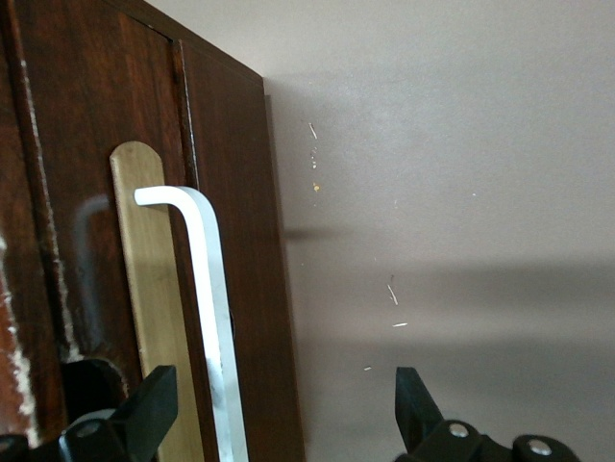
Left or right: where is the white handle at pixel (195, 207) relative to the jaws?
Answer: left
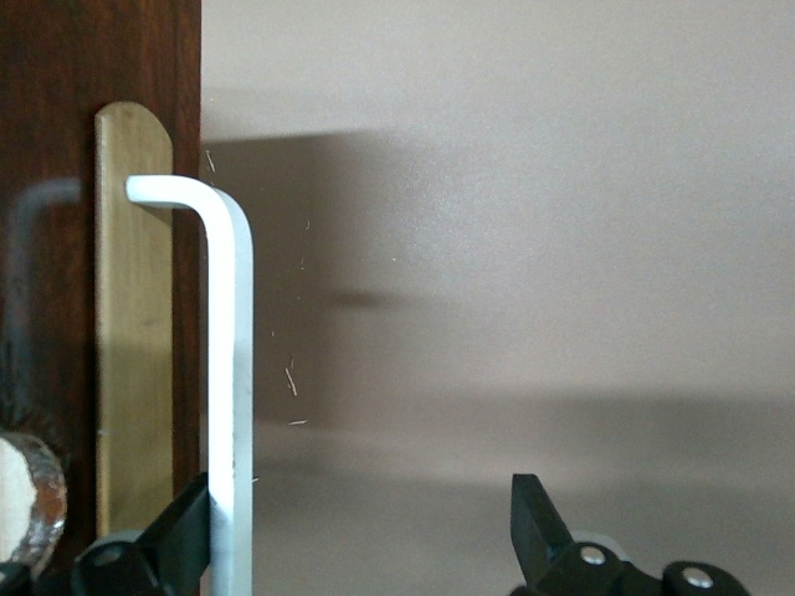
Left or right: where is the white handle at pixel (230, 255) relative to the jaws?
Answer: left
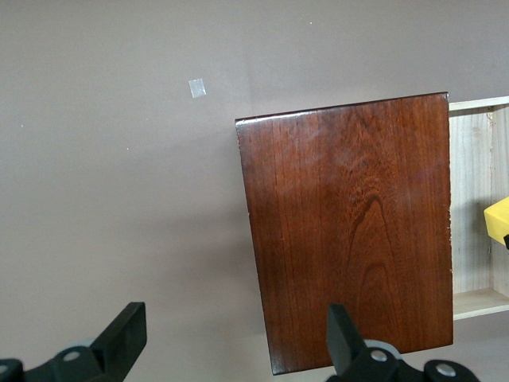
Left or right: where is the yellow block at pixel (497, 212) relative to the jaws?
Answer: right
